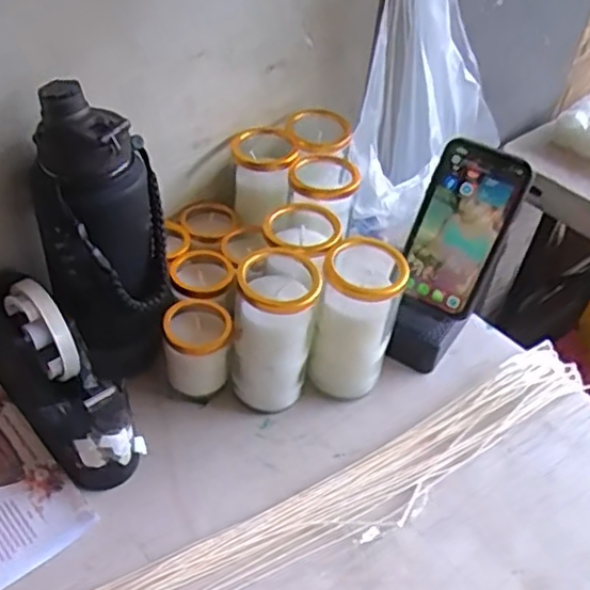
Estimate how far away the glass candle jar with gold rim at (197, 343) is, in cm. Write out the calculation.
Edge pixels: (197, 299), (197, 400)
True span parallel to the image plane: about 9.2 cm
Span in pixels = 400 - 299 = 101 px
Focal length: about 690 px
Distance from the camera = focal length * true span / span in pixels = 690 * 9.2 / 101 = 62.9 cm
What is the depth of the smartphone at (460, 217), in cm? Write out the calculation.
Edge pixels: (494, 149), (426, 306)
True span parallel to the image plane: about 15.2 cm
Span in pixels = sqrt((494 - 426)^2 + (306 - 149)^2) = 171 px
Distance from the camera = focal length * true span / span in pixels = 690 * 15.2 / 171 = 61.3 cm
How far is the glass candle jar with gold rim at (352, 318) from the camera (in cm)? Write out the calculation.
Edge pixels: (376, 239), (328, 397)
True span parallel to the image plane: about 14.7 cm
Span in pixels = sqrt((376 - 328)^2 + (397 - 239)^2) = 165 px
Distance from the camera = focal length * true span / span in pixels = 690 * 14.7 / 165 = 61.5 cm
